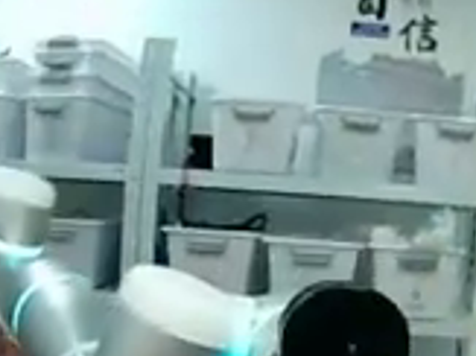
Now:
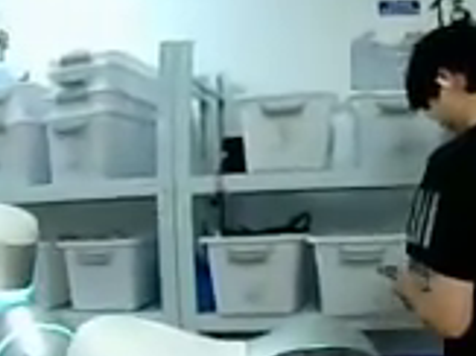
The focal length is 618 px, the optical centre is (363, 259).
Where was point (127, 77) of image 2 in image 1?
[109, 66]
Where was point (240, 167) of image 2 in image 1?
[206, 164]
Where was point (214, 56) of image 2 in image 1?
[191, 56]
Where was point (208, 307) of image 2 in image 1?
hidden
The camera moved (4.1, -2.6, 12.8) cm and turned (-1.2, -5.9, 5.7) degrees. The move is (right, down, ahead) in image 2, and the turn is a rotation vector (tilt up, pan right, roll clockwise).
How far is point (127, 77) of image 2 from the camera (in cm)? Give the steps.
Match in image 1: (109, 66)
Lens distortion: too large to triangulate
Depth: about 185.5 cm
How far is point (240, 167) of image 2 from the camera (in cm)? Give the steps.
Match in image 1: (206, 164)
Lens distortion: too large to triangulate
Depth: about 201.1 cm
